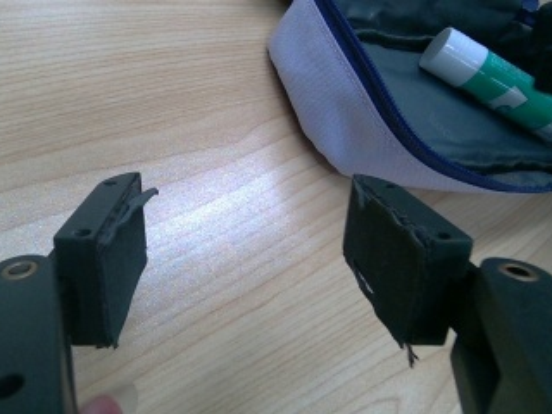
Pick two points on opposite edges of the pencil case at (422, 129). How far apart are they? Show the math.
True size ≈ 13.5 cm
Endpoints: (273, 35), (521, 192)
Size in pixels = √((521 − 273)² + (192 − 35)²) = 294 px
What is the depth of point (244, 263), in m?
0.145
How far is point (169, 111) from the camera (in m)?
0.166
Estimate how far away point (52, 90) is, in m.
0.152
